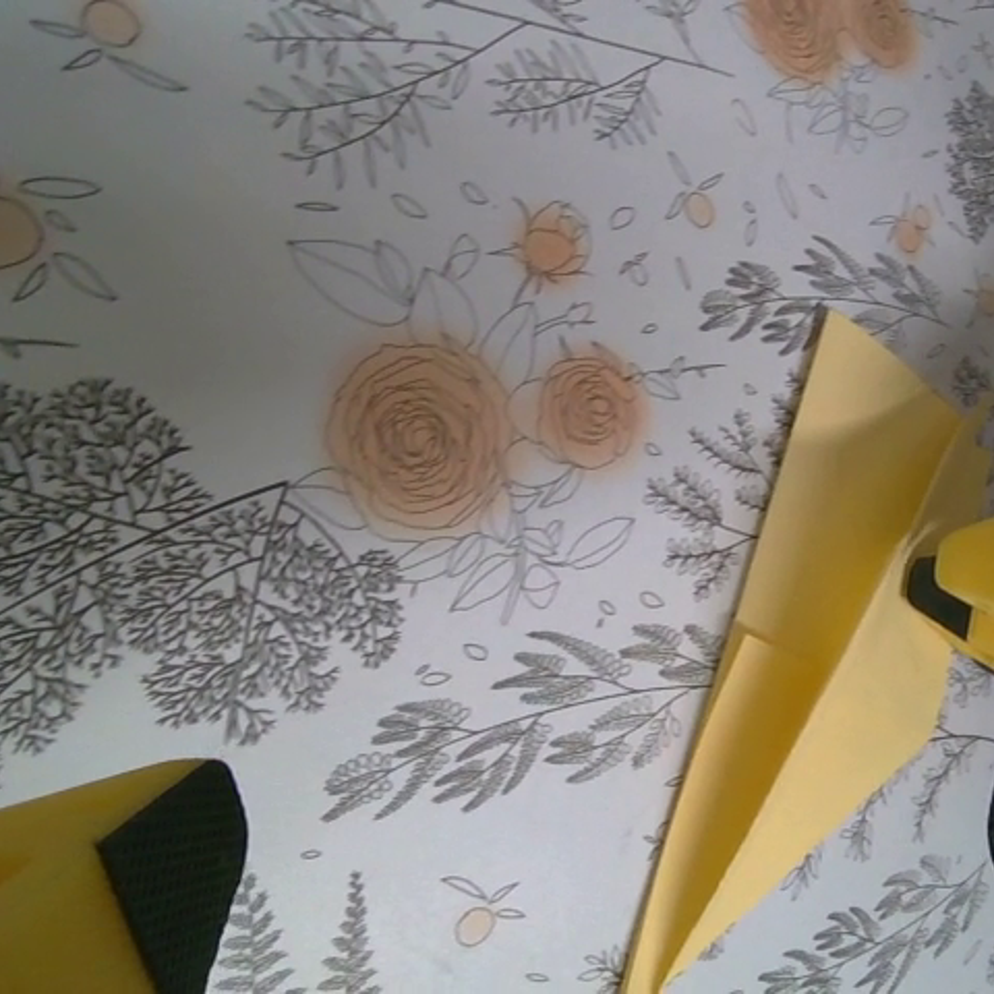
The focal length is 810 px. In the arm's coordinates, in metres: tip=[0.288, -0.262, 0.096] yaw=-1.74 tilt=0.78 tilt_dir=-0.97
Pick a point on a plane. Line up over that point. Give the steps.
Plane: at (843, 603)
Where the gripper would land: (376, 696)
Gap right in the picture ≈ 0.139 m
Gap up in the picture ≈ 0.011 m
Picture right, in the arm's axes = (cos(yaw), sin(yaw)) = (cos(-1.74), sin(-1.74)) = (-0.168, -0.986)
Picture up, in the arm's axes = (-sin(yaw), cos(yaw)) = (0.986, -0.168)
Move = gap right × picture right + gap up × picture up = 0.139 × (-0.168, -0.986) + 0.011 × (0.986, -0.168) = (-0.013, -0.139) m
New position = tip + move = (0.288, -0.262) + (-0.013, -0.139) = (0.275, -0.401) m
Length of the move = √((-0.013)² + (-0.139)²) = 0.140 m
Lined up before the move (within 0.02 m)? 0.140 ≥ 0.02, so no
